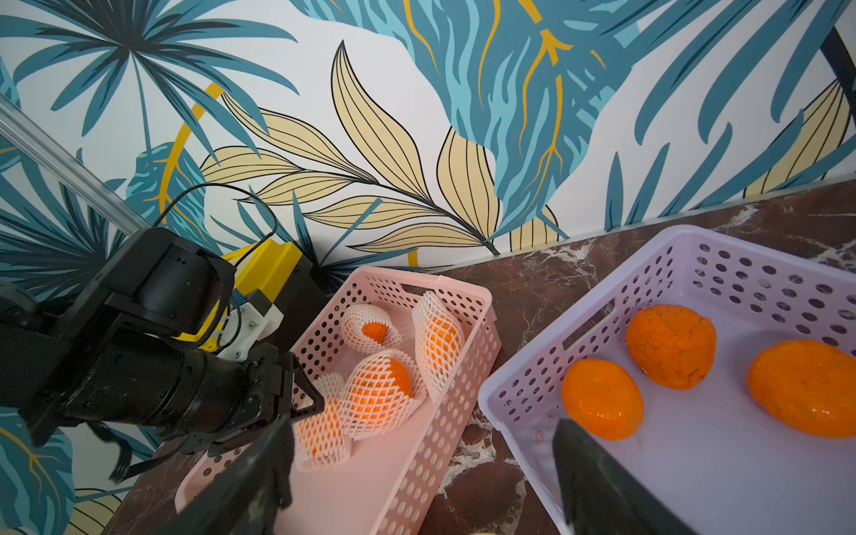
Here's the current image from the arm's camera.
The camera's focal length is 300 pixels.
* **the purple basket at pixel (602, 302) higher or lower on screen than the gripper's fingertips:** higher
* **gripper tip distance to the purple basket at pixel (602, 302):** 0.250 m
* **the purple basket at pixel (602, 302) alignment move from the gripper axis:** 0.167 m right, then 0.066 m down
